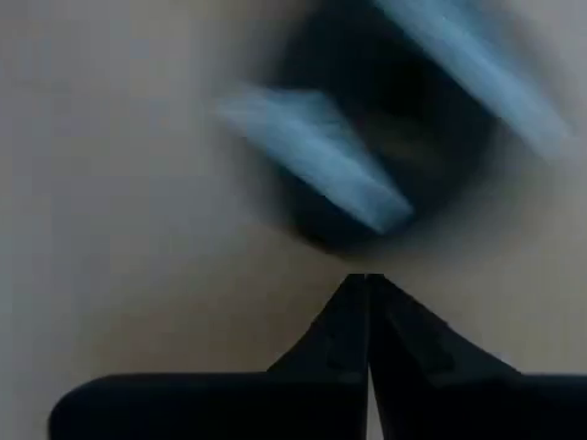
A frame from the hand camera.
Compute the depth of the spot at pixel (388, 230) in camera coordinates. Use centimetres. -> 11.2 centimetres
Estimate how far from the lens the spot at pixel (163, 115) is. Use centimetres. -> 11.8 centimetres
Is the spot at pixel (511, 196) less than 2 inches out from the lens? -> No
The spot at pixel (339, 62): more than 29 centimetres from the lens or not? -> No
